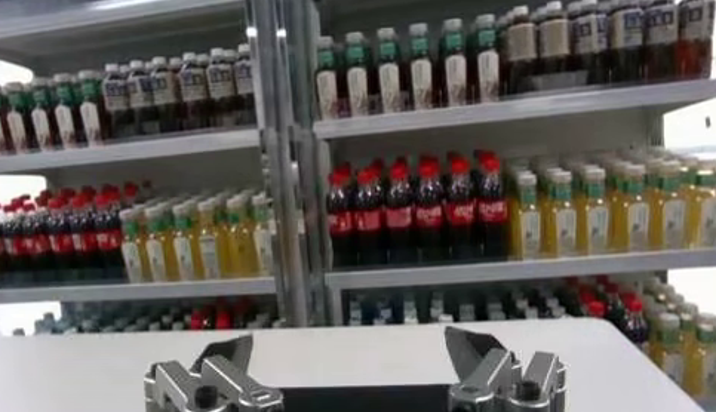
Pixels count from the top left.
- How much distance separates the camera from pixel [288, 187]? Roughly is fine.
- Pixel [288, 187] is at a depth of 42 inches.
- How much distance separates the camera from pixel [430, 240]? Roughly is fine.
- Pixel [430, 240] is at a depth of 46 inches.
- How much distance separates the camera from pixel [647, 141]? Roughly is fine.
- Pixel [647, 141] is at a depth of 55 inches.
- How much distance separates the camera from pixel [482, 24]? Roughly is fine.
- Pixel [482, 24] is at a depth of 45 inches.
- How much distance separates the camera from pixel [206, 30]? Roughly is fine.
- Pixel [206, 30] is at a depth of 56 inches.
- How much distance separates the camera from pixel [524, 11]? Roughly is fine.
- Pixel [524, 11] is at a depth of 44 inches.
